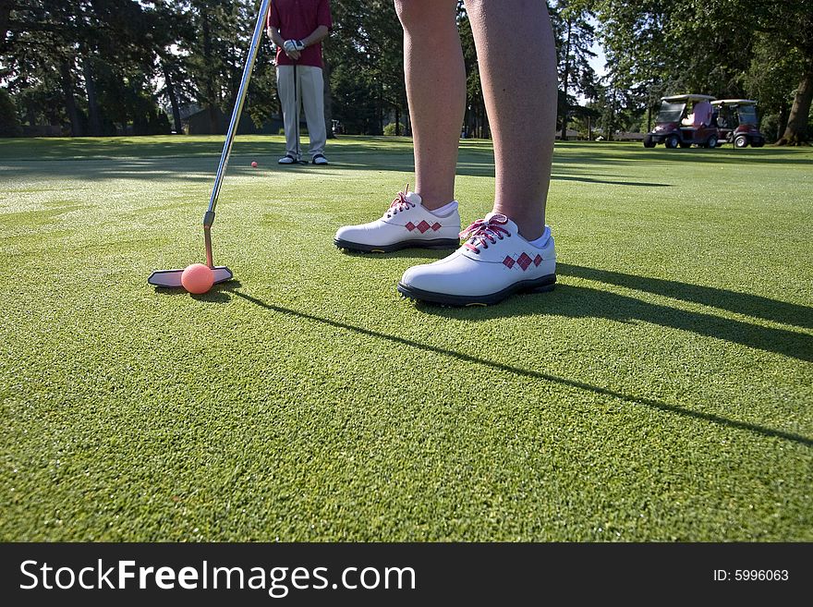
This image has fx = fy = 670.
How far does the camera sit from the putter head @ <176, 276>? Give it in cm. 97.7 cm
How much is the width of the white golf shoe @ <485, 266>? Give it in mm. 119 mm
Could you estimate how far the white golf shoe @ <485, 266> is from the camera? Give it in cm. 94.7 cm
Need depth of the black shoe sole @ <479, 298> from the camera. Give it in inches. 36.4 in
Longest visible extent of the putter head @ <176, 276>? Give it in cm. 12.4 cm
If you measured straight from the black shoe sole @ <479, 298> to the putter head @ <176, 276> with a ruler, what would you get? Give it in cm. 44.0 cm
